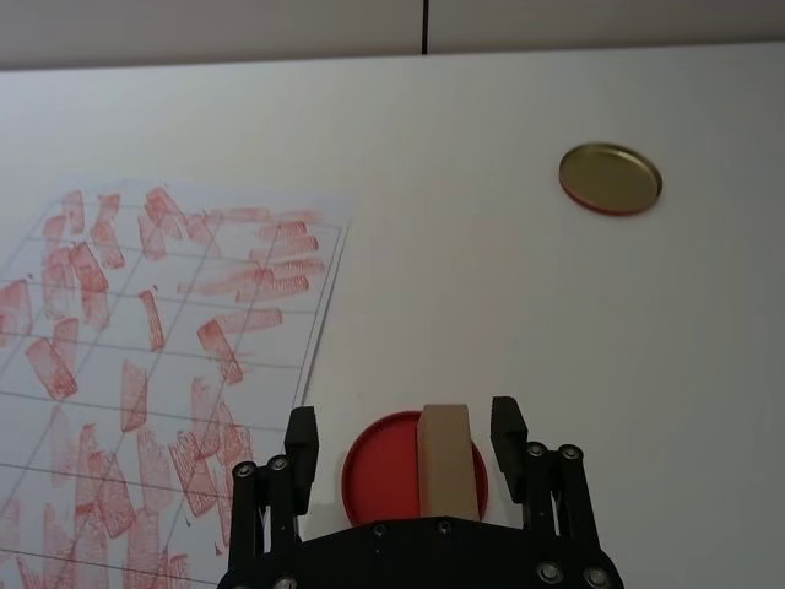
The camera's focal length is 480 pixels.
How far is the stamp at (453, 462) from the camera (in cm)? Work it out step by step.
True size ≈ 2.2 cm
Edge pixels: (419, 464), (473, 462)
Apparent size = √((473 − 419)² + (464 − 462)²) = 54 px
Distance = focal length × true size / apparent size = 480 × 2.2 / 54 = 19.6 cm
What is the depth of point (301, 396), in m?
0.245
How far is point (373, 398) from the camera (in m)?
0.244
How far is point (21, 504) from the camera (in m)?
0.216
